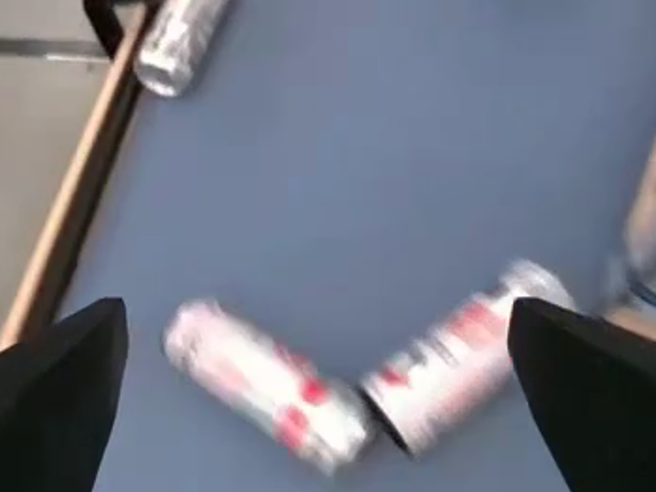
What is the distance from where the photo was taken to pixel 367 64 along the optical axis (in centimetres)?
60.4

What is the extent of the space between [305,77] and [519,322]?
529 millimetres

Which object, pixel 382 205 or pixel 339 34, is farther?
pixel 339 34

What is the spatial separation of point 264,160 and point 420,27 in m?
0.22

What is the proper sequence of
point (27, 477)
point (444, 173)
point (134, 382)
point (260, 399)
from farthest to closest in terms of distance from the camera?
point (444, 173)
point (134, 382)
point (260, 399)
point (27, 477)

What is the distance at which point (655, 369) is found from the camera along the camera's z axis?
8.1 cm

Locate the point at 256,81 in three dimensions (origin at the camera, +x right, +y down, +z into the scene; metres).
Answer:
(-0.073, -0.167, 0.606)

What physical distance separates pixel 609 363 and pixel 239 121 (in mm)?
534

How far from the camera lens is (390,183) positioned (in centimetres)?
54.4

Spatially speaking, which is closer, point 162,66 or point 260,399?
point 260,399

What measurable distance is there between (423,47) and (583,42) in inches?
5.83

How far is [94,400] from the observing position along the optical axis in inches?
3.48

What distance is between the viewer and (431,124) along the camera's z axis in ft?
1.86

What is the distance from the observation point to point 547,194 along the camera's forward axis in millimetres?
528

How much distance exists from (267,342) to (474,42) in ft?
1.21

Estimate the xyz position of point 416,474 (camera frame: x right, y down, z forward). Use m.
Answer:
(0.060, 0.158, 0.438)

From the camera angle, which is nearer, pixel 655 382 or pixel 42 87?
pixel 655 382

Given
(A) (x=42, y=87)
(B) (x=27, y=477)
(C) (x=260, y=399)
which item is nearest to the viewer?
(B) (x=27, y=477)

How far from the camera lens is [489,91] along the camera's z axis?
0.58m

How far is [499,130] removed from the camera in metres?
0.56

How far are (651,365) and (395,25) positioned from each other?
594mm

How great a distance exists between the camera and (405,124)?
56.9cm

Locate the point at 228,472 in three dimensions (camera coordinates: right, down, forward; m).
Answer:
(-0.074, 0.165, 0.445)
